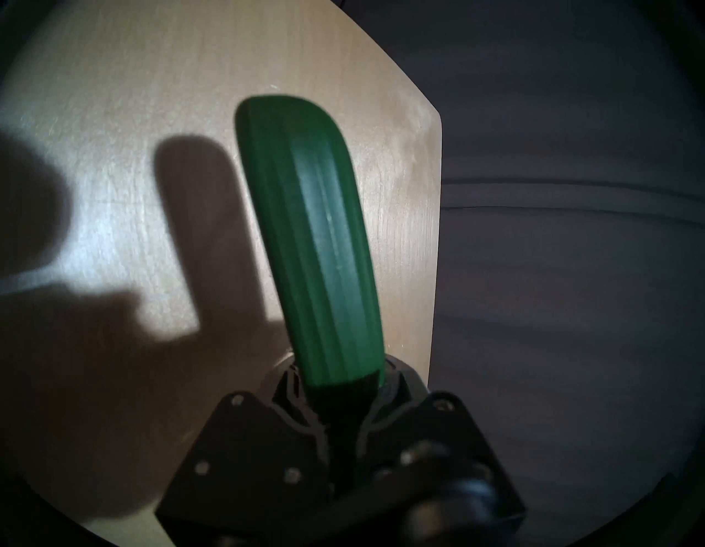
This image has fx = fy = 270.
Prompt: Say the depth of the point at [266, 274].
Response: 12 centimeters from the camera.

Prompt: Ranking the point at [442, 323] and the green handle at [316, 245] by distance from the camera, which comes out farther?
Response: The point at [442, 323] is farther.

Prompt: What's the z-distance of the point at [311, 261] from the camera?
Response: Its depth is about 7 centimeters.

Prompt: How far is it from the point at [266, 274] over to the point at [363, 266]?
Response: Close to 6 centimeters.

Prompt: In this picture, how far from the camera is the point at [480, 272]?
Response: Roughly 91 centimeters from the viewpoint.

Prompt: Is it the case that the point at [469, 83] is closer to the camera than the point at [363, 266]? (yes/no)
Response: No.

